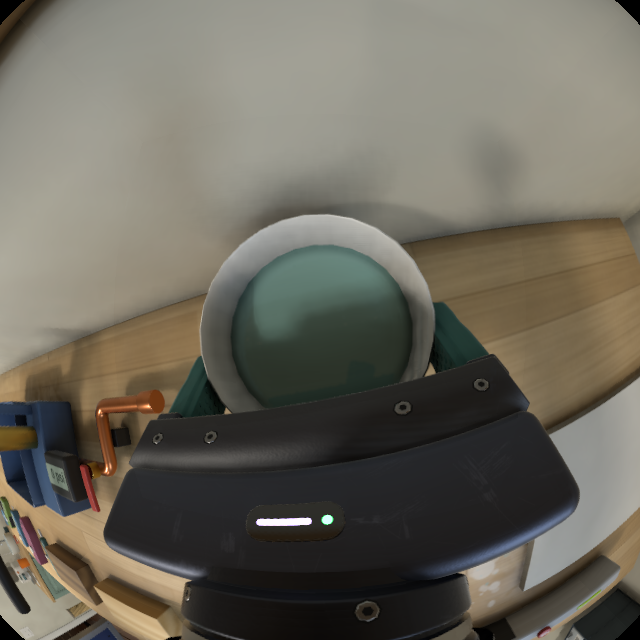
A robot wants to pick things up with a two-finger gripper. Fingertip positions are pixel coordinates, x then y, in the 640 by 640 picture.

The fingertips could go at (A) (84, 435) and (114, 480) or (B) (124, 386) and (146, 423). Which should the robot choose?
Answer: B

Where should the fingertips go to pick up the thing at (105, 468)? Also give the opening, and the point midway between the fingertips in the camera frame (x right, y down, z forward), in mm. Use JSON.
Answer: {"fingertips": [[113, 384], [146, 429]], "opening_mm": 69, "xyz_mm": [-199, 90, 212]}

